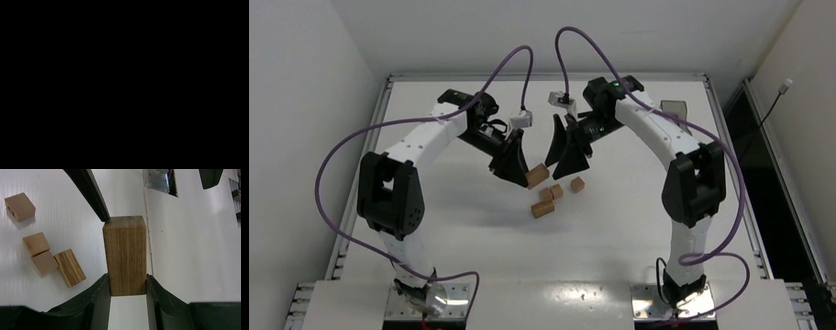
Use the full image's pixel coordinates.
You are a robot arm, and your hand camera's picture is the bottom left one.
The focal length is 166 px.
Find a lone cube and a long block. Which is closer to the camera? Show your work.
Lone cube: pixel (19, 207), depth ≈ 25.5 cm
Long block: pixel (125, 254), depth ≈ 12.1 cm
Compare the depths: 12.1 < 25.5
Answer: long block
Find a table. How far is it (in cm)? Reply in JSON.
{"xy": [202, 263], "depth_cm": 52.6}
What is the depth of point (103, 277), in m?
0.135
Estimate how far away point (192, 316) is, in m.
0.038
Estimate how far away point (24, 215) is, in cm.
26.7
